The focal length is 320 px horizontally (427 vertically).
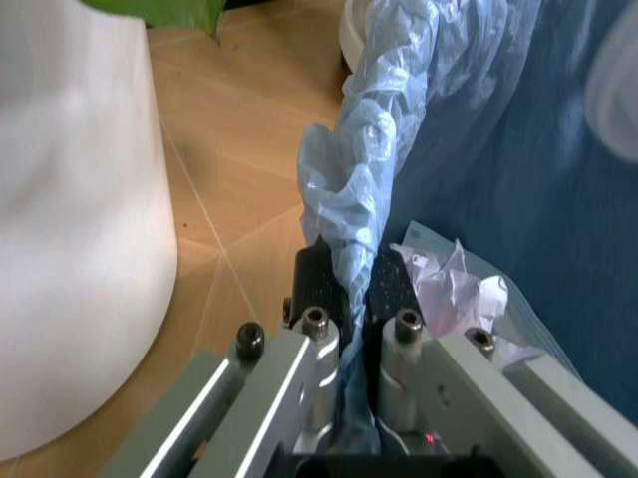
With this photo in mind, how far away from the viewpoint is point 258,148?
59.8 cm

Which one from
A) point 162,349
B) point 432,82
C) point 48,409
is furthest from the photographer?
point 162,349

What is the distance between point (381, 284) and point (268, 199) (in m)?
0.465

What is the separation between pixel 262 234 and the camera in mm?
524

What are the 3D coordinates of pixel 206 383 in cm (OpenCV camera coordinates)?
(-2.7, 2.6, 7.8)

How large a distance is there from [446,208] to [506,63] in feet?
0.290

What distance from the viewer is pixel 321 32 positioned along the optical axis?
80.6 centimetres

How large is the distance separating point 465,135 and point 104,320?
0.327m

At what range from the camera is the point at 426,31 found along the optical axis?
0.386 ft

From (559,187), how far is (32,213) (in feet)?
1.064

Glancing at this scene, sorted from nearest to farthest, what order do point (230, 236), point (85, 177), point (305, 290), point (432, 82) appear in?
1. point (305, 290)
2. point (432, 82)
3. point (85, 177)
4. point (230, 236)

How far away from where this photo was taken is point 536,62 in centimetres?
17.1

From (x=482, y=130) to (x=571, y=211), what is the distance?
6.7cm

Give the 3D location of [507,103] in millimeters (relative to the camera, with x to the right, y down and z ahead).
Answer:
(114, -62, 191)

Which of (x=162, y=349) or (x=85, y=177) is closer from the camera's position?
(x=85, y=177)

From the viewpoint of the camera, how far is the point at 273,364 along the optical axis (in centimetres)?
7.6

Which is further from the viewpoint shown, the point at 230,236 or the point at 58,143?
the point at 230,236

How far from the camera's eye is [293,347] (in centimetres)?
8.0

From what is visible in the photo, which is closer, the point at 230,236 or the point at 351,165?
the point at 351,165

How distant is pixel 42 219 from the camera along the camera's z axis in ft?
0.659

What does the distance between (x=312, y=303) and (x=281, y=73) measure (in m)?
0.673

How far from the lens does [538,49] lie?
0.168 meters

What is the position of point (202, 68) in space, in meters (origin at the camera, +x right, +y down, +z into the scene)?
(-0.234, -0.265, 0.658)
